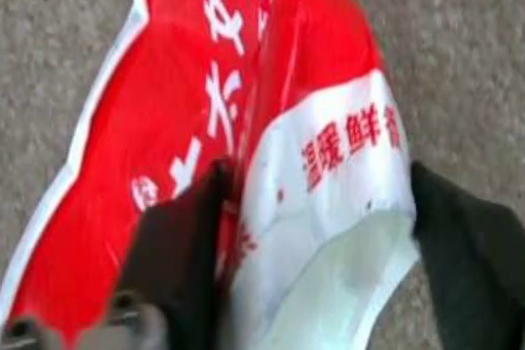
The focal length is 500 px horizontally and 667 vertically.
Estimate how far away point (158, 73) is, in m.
0.137
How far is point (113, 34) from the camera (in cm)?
14.8
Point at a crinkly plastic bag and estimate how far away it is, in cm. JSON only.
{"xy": [244, 59], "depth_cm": 12.3}
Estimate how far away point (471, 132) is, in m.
0.135
